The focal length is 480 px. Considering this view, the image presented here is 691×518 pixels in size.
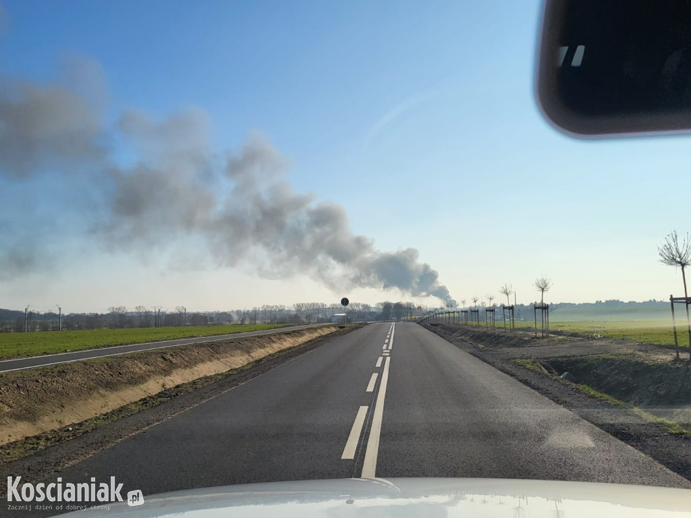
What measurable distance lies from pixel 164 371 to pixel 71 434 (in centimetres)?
686

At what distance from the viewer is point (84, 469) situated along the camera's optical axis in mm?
5289

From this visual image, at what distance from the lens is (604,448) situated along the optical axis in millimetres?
5781

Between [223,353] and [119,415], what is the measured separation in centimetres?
1097

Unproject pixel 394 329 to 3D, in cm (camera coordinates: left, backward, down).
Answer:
(-542, -5372, 782)

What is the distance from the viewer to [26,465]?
5.69m

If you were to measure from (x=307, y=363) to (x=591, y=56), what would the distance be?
14.5 meters

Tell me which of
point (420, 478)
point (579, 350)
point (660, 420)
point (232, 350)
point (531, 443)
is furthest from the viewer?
point (232, 350)

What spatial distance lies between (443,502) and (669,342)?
1936cm

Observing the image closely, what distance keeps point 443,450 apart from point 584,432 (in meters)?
2.26

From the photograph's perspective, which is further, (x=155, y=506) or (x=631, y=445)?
(x=631, y=445)

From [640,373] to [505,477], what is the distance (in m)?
8.54

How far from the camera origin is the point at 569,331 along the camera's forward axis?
109ft

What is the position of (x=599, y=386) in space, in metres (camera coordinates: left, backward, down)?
(-6.32, -12.05, 3.18)

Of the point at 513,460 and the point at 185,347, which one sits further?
the point at 185,347

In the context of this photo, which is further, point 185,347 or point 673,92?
point 185,347

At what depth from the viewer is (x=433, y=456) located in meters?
5.50

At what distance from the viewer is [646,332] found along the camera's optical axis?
87.4ft

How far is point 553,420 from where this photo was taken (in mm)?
7441

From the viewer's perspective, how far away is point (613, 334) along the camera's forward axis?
25969 mm

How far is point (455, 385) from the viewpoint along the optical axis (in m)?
11.3

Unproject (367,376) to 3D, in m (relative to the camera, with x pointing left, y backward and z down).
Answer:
(-0.60, -13.18, 3.20)

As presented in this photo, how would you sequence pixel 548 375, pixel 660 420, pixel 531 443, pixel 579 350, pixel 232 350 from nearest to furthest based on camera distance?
pixel 531 443, pixel 660 420, pixel 548 375, pixel 579 350, pixel 232 350
